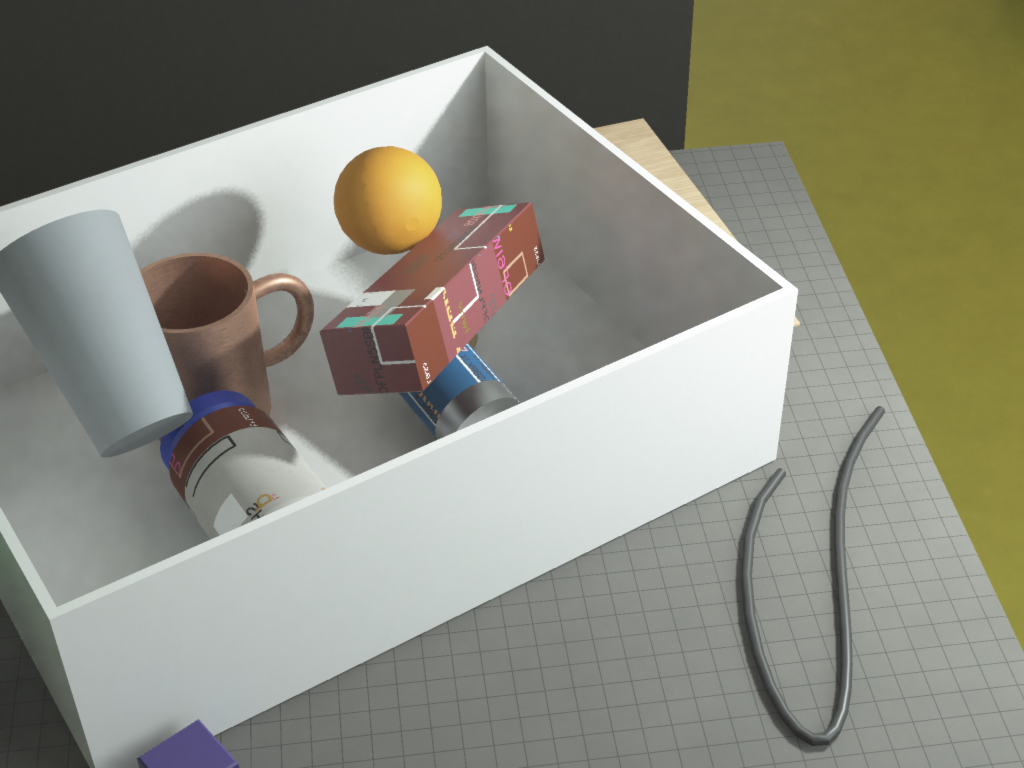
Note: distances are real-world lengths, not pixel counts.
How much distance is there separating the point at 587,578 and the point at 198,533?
0.209m

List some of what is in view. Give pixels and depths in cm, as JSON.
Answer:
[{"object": "cup", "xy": [95, 329], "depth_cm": 80.1}]

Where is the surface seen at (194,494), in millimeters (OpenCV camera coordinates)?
(-162, 56, 825)

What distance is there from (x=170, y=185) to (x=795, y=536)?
0.409 m

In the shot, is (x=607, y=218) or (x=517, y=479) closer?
(x=517, y=479)

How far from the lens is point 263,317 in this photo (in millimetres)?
1001

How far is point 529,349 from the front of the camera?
974 millimetres

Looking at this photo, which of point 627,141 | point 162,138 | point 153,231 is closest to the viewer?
point 153,231

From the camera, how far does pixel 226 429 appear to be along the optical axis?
83.2 cm

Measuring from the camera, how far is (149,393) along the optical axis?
805mm

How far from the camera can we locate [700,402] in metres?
0.833

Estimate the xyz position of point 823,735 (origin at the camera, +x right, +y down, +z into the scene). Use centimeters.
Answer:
(14.6, 16.5, 75.7)

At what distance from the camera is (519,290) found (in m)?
1.018

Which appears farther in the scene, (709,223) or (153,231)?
(153,231)

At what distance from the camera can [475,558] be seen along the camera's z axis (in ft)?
2.631

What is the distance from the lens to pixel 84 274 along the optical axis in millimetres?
803

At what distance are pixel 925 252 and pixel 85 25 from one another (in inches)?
61.16

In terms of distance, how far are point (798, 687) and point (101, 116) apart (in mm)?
912
